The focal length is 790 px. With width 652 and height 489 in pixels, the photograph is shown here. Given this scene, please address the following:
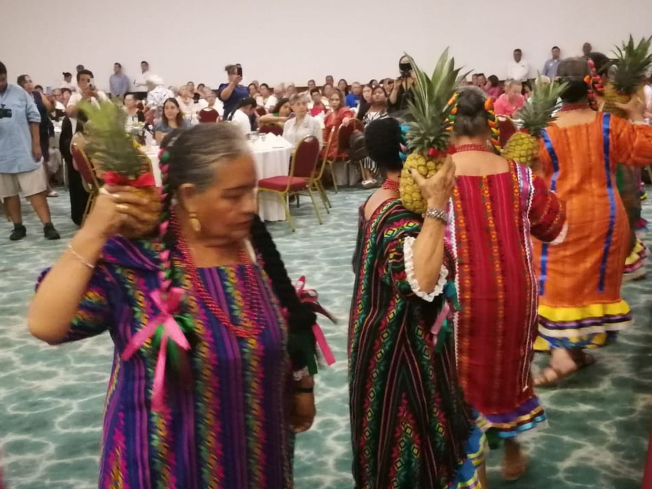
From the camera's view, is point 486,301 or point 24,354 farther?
point 24,354

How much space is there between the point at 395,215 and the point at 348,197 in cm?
683

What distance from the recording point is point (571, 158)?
3.38 metres

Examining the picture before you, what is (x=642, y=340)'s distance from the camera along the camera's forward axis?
4.10m

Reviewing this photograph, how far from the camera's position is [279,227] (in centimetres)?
736

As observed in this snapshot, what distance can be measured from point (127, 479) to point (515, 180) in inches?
59.3

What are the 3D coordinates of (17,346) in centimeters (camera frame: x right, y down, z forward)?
(-174, 57, 446)

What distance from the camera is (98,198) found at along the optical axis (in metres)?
1.38

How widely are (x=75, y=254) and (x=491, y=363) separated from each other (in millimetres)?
1553

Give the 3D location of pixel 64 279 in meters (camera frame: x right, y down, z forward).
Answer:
(-0.45, 0.06, 1.35)

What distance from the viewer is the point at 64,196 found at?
9762mm

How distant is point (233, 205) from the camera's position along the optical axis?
4.82 feet

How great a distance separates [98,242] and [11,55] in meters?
19.8

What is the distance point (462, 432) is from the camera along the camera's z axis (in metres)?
2.21

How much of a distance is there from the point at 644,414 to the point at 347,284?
2403 mm

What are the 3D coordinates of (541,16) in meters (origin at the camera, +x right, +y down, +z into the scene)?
(4.55, -4.81, 16.58)

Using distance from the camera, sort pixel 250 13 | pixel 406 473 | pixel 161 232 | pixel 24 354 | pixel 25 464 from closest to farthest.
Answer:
pixel 161 232, pixel 406 473, pixel 25 464, pixel 24 354, pixel 250 13

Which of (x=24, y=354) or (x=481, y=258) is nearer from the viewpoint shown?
(x=481, y=258)

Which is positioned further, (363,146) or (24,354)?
(24,354)

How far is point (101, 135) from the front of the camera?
1373 millimetres

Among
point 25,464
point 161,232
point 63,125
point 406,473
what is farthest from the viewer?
point 63,125

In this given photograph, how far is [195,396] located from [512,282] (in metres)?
1.31

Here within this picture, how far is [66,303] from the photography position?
4.44 feet
